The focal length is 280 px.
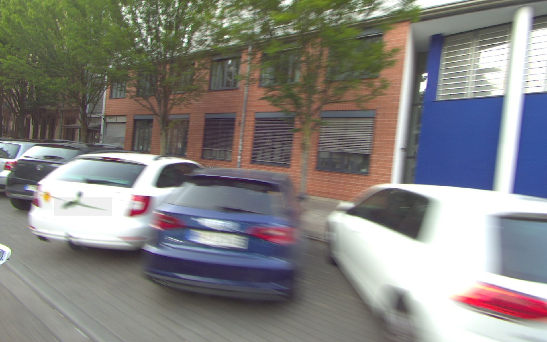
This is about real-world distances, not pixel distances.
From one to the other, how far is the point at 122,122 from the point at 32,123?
16.9 m

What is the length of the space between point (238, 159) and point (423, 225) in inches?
512

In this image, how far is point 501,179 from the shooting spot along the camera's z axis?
9.17m

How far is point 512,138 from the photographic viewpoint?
9.04 metres

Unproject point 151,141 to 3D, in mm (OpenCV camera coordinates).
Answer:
(-9676, -2827, 22032)

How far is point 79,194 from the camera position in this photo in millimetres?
3524

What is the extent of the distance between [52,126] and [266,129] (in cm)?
2546

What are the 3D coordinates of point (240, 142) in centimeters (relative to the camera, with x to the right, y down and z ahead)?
(-177, -179, 1453)

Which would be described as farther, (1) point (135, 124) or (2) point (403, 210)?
(1) point (135, 124)

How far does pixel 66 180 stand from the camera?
11.8 feet

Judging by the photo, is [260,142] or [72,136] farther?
[72,136]

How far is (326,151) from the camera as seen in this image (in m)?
12.2

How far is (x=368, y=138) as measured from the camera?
1132cm

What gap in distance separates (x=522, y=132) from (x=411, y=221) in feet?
32.8

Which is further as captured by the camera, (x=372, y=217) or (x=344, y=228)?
(x=344, y=228)

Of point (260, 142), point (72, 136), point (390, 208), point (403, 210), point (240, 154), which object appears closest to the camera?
point (403, 210)

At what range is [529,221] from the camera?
1.70m

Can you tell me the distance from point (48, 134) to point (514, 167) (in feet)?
116

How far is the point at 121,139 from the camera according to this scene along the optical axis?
2355 cm

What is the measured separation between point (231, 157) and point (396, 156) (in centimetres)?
832

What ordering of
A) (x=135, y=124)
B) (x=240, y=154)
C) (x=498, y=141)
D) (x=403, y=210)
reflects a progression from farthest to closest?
(x=135, y=124)
(x=240, y=154)
(x=498, y=141)
(x=403, y=210)

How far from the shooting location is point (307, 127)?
8825mm

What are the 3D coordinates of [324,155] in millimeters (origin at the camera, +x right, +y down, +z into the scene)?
(2599, -1143, 14583)
